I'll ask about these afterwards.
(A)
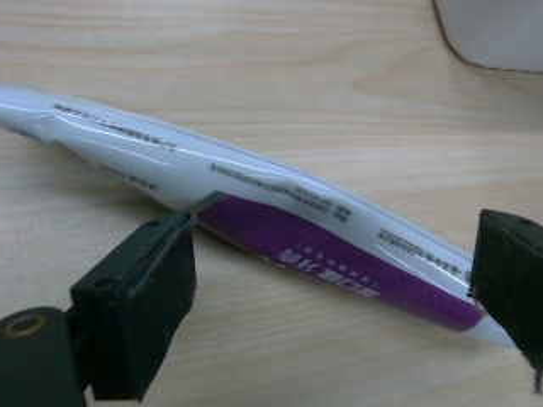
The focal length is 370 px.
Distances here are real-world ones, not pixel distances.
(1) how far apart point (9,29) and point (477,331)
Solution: approximately 20.4 cm
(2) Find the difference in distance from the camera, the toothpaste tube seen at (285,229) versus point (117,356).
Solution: approximately 5.8 cm
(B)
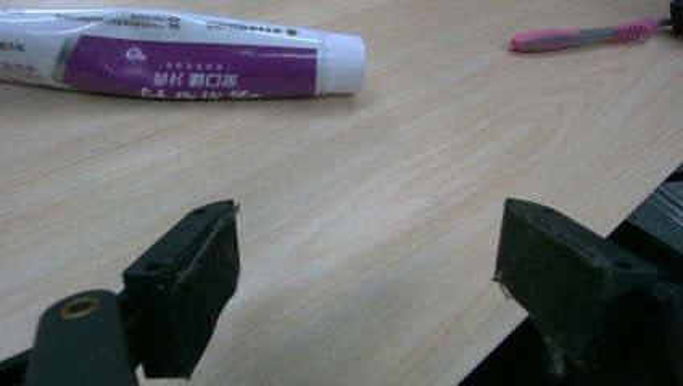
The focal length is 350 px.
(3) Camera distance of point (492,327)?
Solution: approximately 12.7 cm
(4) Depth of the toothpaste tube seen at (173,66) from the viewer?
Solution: approximately 15.3 cm
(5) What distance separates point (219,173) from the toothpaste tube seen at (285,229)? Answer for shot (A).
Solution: approximately 2.9 cm
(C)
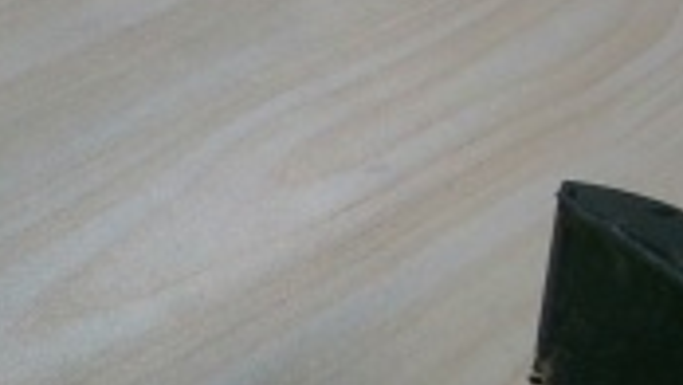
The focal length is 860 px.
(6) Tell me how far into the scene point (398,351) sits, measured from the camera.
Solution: approximately 14.5 cm
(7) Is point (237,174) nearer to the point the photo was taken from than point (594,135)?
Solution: yes
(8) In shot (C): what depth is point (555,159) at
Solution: approximately 17.8 cm
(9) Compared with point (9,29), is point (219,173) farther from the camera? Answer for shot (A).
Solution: no
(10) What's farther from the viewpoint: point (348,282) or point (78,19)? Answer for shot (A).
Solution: point (78,19)
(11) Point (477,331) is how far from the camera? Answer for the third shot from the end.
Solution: approximately 12.7 cm
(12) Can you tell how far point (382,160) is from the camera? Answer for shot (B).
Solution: approximately 16.3 cm
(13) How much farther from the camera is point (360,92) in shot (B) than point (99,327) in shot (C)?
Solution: 5.7 cm
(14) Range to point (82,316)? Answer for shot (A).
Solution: approximately 6.5 cm
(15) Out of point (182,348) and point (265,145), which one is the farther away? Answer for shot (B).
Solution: point (265,145)
